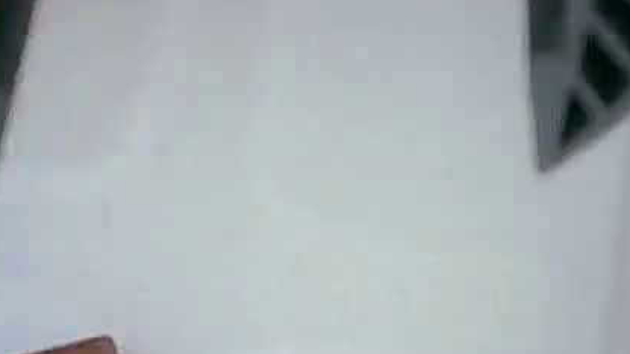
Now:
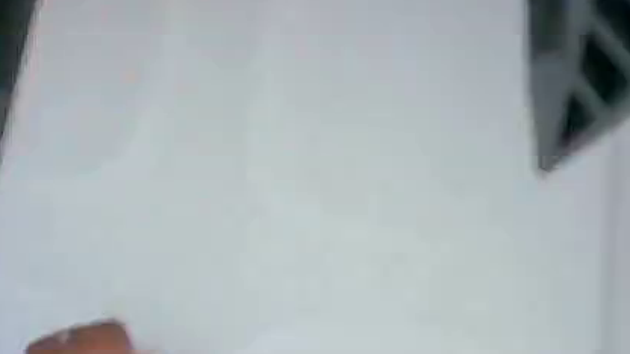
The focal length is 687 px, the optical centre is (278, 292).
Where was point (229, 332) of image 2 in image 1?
[223, 343]
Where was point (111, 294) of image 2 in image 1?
[109, 298]
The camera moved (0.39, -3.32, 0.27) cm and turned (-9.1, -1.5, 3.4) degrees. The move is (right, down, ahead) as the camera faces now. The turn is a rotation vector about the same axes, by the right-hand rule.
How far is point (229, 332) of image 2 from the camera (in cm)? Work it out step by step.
Match in image 1: (223, 343)
Lens distortion: small
With the camera's turn undone = (223, 343) rotated by (9.1, 1.5, -3.4) degrees = (241, 236)
Shift in y = 236 - 332 = -96 px
Pixels from centre = 236 - 292 = -56 px
Depth = (focal length * move down - pixels from centre * move ahead) / shift = (687 * (-3.32) - (-56) * 0.27) / (-96) = (-2280.84 - (-15.12)) / (-96) = -2265.72 / (-96) = 23.6 cm
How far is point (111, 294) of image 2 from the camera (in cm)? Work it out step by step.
Match in image 1: (109, 298)
Lens distortion: small
With the camera's turn undone = (109, 298) rotated by (9.1, 1.5, -3.4) degrees = (124, 198)
Shift in y = 198 - 294 = -96 px
Pixels from centre = 198 - 292 = -94 px
Depth = (focal length * move down - pixels from centre * move ahead) / shift = (687 * (-3.32) - (-94) * 0.27) / (-96) = (-2280.84 - (-25.38)) / (-96) = -2255.46 / (-96) = 23.5 cm
